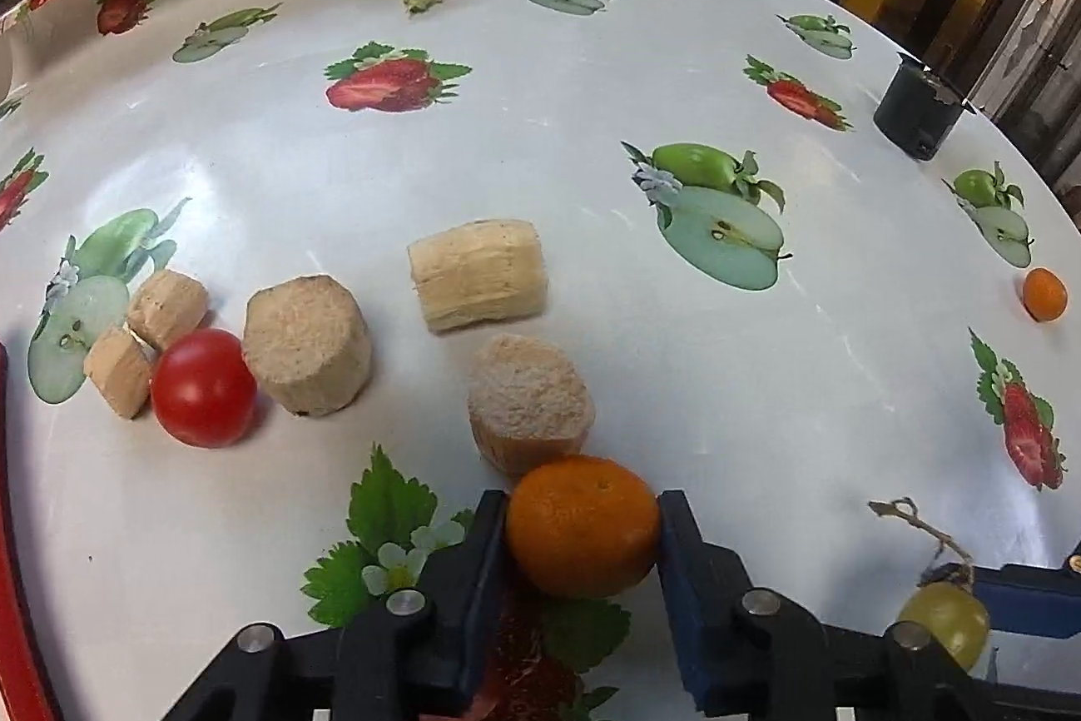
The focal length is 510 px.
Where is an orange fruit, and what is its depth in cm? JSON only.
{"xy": [582, 520], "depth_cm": 10.1}
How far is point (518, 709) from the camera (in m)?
0.10
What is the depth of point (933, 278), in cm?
22.3
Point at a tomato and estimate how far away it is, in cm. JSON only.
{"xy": [202, 389], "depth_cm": 10.5}
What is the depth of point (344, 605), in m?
0.11
